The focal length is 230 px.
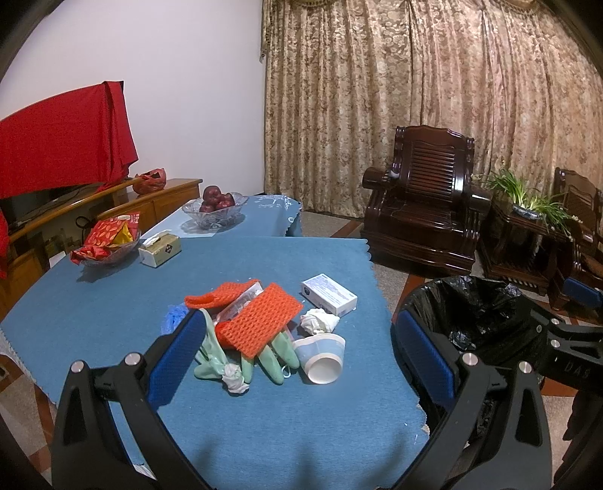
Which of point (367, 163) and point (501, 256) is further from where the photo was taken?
point (367, 163)

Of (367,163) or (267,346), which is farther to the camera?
(367,163)

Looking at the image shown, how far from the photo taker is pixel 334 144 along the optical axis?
224.1 centimetres

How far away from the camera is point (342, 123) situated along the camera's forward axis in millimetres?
2103

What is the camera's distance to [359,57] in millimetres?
1683

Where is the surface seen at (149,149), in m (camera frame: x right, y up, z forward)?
(-1.238, 0.789, 1.441)

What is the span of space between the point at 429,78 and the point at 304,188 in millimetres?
1806

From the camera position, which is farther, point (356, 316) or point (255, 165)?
point (255, 165)

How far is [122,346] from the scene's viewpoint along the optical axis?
31.8 centimetres

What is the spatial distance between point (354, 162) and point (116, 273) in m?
2.214

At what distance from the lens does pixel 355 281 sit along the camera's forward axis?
52.5 centimetres

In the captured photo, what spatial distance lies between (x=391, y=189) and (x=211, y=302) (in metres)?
1.512

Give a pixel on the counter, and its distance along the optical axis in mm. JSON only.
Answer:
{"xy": [113, 302], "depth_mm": 434}

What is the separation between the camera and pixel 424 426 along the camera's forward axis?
0.675 feet

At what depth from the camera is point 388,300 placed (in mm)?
1207

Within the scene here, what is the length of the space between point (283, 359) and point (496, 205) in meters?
1.877

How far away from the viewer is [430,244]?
129.5 cm

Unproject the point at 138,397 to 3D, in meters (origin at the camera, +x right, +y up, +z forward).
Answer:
(-0.051, -0.046, 0.046)
